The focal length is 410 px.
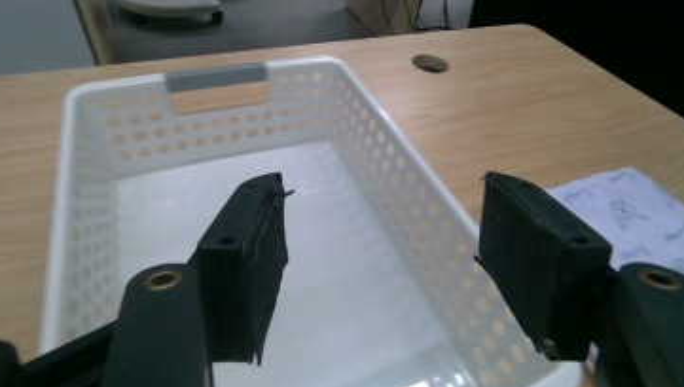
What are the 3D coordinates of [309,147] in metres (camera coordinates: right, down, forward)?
(-0.030, -0.044, 0.386)

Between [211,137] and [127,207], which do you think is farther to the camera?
[211,137]

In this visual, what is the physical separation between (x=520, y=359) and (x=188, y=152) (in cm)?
28.6

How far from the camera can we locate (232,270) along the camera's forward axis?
70mm

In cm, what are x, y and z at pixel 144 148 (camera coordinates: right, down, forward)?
(-15.9, -3.6, 33.0)

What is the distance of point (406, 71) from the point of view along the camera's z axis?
0.514 metres

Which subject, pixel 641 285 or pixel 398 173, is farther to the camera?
pixel 398 173

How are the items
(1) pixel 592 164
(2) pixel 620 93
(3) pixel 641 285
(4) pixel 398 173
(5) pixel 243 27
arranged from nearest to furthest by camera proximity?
1. (3) pixel 641 285
2. (4) pixel 398 173
3. (1) pixel 592 164
4. (2) pixel 620 93
5. (5) pixel 243 27

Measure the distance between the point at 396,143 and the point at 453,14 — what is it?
178.3 cm

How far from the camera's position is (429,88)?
19.34 inches

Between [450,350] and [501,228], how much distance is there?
19.3cm

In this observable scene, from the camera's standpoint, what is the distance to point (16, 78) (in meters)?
0.425

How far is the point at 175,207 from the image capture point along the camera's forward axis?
322 mm

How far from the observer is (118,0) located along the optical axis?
1694 millimetres

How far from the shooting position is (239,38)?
1.723 meters

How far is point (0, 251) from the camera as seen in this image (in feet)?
0.917

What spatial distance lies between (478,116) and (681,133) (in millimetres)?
242

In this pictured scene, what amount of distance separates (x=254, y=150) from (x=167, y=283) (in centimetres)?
31.4

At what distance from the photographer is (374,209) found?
33.1 centimetres

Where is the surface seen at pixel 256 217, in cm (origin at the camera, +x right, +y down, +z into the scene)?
(-1.7, 0.5, 8.1)

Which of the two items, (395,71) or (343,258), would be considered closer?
(343,258)

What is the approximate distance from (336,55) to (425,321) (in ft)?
1.211

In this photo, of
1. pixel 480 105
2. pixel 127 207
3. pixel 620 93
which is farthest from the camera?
pixel 620 93
